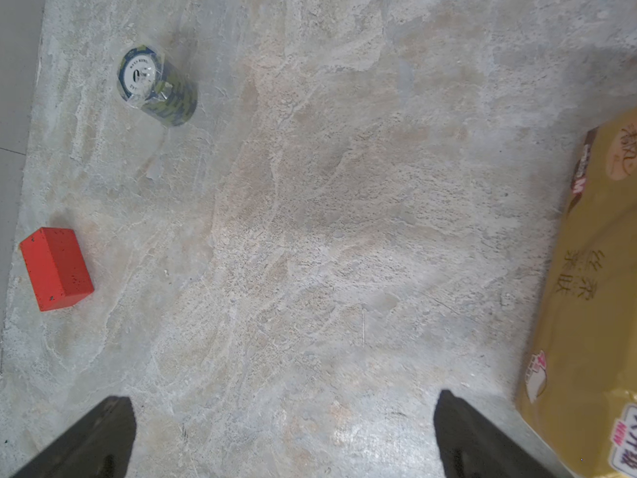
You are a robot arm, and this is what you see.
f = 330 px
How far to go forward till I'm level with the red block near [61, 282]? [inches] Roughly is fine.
Approx. 6 inches
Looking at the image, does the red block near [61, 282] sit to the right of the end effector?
No
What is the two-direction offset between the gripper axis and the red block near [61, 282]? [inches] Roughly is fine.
7 inches to the left, 3 inches down
